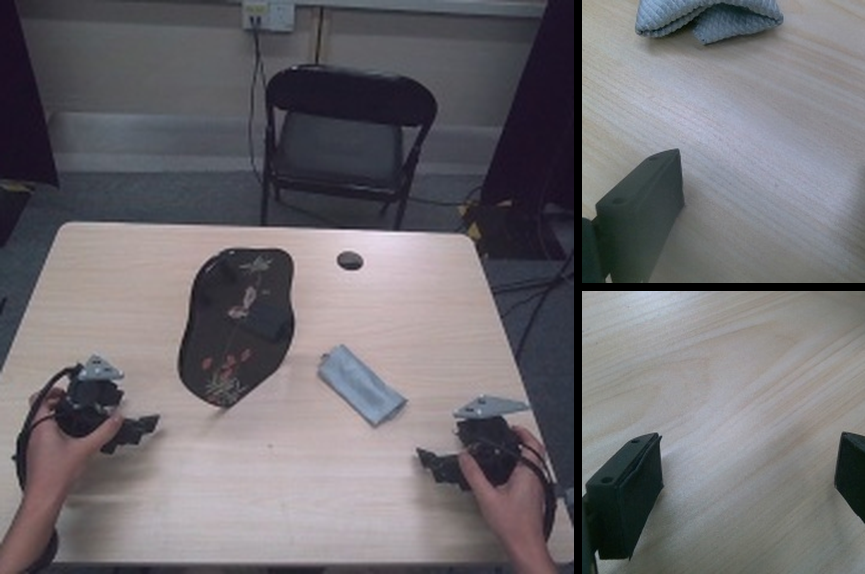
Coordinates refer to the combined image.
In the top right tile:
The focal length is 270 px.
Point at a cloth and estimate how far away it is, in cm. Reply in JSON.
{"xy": [709, 16], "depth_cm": 12.3}
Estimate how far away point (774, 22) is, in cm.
12.6
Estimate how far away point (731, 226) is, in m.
0.10
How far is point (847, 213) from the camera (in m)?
0.10
